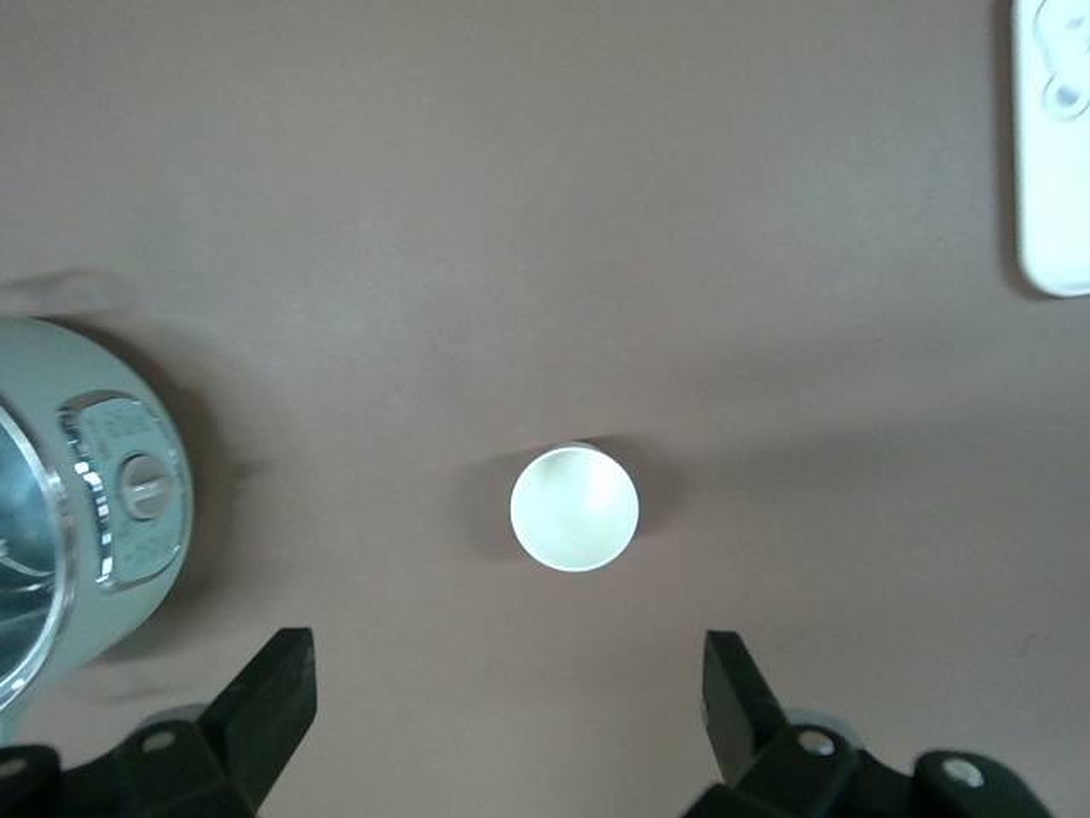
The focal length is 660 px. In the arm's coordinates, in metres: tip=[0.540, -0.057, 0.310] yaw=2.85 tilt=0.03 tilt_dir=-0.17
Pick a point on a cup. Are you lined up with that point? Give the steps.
Cup: pixel (573, 498)
Spot straight below the gripper: (547, 464)
Gap right in the image ≈ 0.018 m
Gap up in the image ≈ -0.026 m
Image right, in the arm's axes = (cos(yaw), sin(yaw)) = (cos(2.85), sin(2.85)) = (-0.958, 0.287)
Image up, in the arm's axes = (-sin(yaw), cos(yaw)) = (-0.287, -0.958)
Move = gap right × image right + gap up × image up = 0.018 × (-0.958, 0.287) + (-0.026) × (-0.287, -0.958) = (-0.010, 0.030) m
Target = tip + move = (0.540, -0.057) + (-0.010, 0.030) = (0.530, -0.027) m
Distance to move = √((-0.010)² + 0.030²) = 0.032 m
Lined up (within 0.02 m)? 0.032 ≥ 0.02, so no
